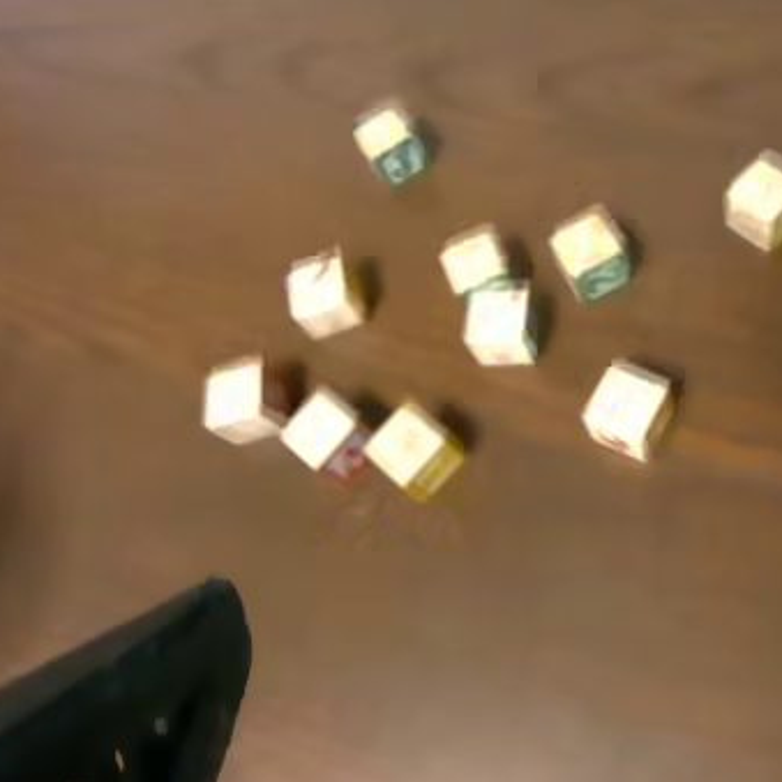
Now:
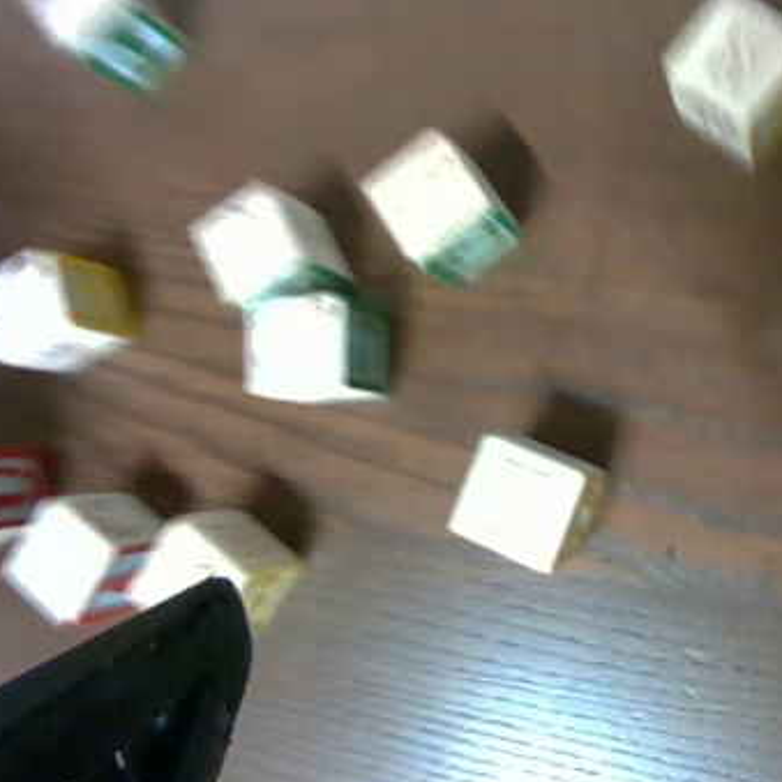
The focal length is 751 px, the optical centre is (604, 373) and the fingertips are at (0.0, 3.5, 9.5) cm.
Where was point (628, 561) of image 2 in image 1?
[684, 462]
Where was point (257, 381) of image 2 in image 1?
[469, 334]
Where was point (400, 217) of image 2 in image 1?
[569, 252]
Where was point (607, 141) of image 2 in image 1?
[686, 236]
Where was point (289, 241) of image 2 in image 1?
[498, 260]
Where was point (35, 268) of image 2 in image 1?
[332, 265]
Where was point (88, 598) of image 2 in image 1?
[328, 457]
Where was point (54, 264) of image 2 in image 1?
[342, 262]
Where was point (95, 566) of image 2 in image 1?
[339, 435]
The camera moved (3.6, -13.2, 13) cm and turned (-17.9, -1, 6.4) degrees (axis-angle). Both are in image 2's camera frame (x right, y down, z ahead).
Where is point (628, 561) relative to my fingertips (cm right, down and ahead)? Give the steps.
In image 1: (684, 462)
Lens distortion: small
Corrected for the turn = (684, 462) rotated by (17.9, 1, -6.4) degrees = (695, 215)
Parallax in y = 215 - 561 = -346 px
Pixels from centre = 215 - 373 = -158 px
Depth = (focal length * move down - pixels from centre * move ahead) / parallax = (751 * (-13.2) - (-158) * 13) / (-346) = (-9913.2 - (-2054)) / (-346) = -7859.2 / (-346) = 22.7 cm
Right of the camera = (x - centre x) * depth / focal length = (628 - 604) * 22.7 / 751 = 0.7 cm
Down from the camera = (y - centre y) * depth / focal length = (561 - 373) * 22.7 / 751 = 5.7 cm
Offset = (right, down, depth) - fingertips = (0.7, 5.7, 22.7) - (0.0, 3.5, 9.5) = (0.7, 2.2, 13.2) cm
Is that point where the fingertips would close? no
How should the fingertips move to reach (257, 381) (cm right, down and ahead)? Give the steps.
In image 1: (469, 334)
Lens distortion: small
Corrected for the turn = (469, 334) rotated by (17.9, 1, -6.4) degrees = (457, 104)
Parallax in y = 104 - 381 = -277 px
Pixels from centre = 104 - 373 = -269 px
Depth = (focal length * move down - pixels from centre * move ahead) / parallax = (751 * (-13.2) - (-269) * 13) / (-277) = (-9913.2 - (-3497)) / (-277) = -6416.2 / (-277) = 23.2 cm
Right of the camera = (x - centre x) * depth / focal length = (257 - 604) * 23.2 / 751 = -10.7 cm
Down from the camera = (y - centre y) * depth / focal length = (381 - 373) * 23.2 / 751 = 0.2 cm
Offset = (right, down, depth) - fingertips = (-10.7, 0.2, 23.2) - (0.0, 3.5, 9.5) = (-10.7, -3.3, 13.7) cm
Is that point where the fingertips would close? no
